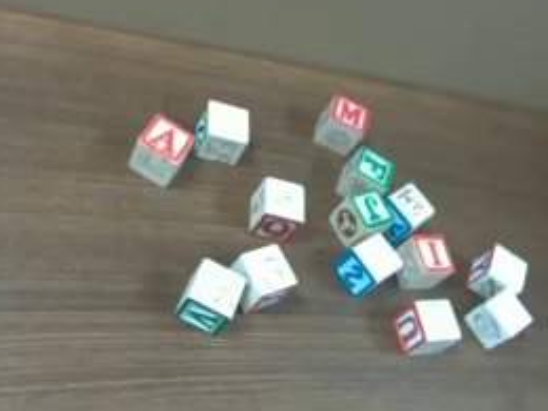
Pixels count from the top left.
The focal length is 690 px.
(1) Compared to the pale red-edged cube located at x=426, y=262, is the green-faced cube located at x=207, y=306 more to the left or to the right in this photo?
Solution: left
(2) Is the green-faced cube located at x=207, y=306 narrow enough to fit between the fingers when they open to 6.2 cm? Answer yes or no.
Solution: yes
